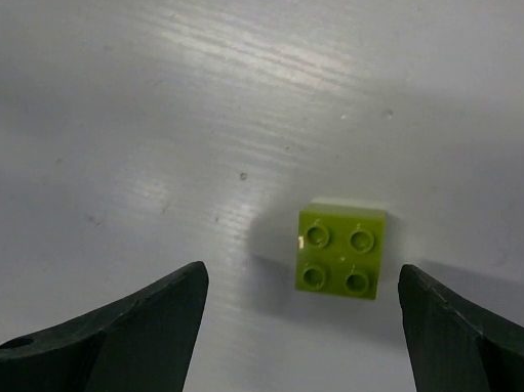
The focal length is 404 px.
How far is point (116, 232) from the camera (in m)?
0.181
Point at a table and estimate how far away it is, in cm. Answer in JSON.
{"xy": [134, 103], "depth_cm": 16.6}
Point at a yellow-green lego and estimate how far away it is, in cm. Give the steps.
Pixel: (341, 252)
Edge pixels: (334, 295), (343, 205)
Apparent span = sqrt((343 - 334)^2 + (295 - 205)^2) = 90 px
Real span: about 3.4 cm
Distance from the camera = focal length * real span / apparent span = 404 * 3.4 / 90 = 15.3 cm
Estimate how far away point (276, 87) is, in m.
0.155
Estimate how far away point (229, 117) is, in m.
0.161
